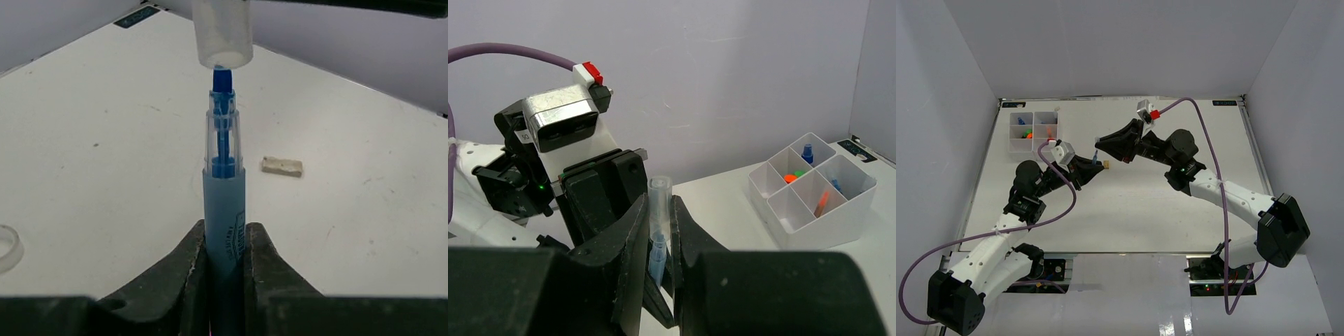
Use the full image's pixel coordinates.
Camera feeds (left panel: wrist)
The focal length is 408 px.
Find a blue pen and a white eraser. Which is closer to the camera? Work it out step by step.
Blue pen: pixel (221, 193), depth ≈ 10.3 cm
White eraser: pixel (282, 166), depth ≈ 54.9 cm
Comparison: 10.3 < 54.9
Closer: blue pen
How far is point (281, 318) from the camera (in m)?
0.03
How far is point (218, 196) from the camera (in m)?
0.10
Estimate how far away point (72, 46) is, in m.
0.70
